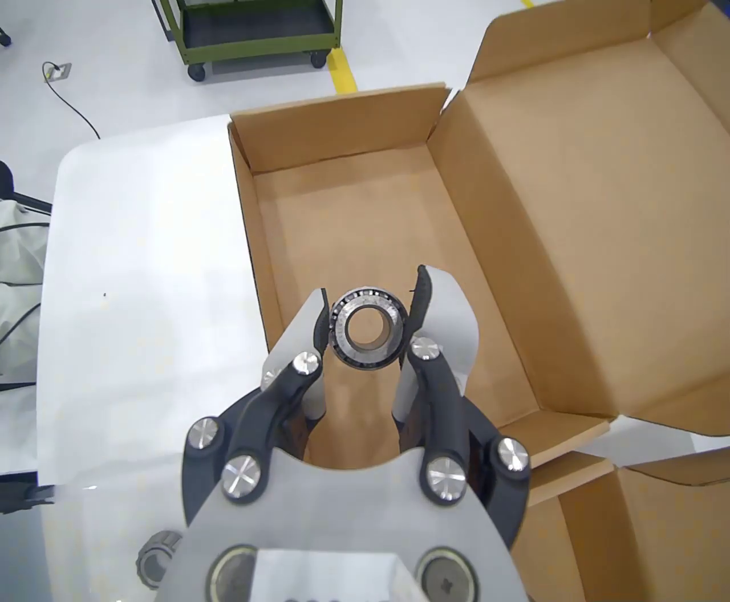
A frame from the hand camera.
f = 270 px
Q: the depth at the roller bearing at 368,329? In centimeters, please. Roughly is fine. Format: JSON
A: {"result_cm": 24}
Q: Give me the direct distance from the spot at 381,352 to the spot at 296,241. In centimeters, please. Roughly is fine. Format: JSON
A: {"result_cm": 18}
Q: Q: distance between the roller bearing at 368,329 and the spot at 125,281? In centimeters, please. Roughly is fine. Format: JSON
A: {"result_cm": 23}
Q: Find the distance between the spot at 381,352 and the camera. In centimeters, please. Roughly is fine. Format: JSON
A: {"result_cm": 12}
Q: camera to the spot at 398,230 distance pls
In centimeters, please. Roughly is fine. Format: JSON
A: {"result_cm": 27}
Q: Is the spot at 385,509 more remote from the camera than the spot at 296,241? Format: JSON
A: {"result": false}
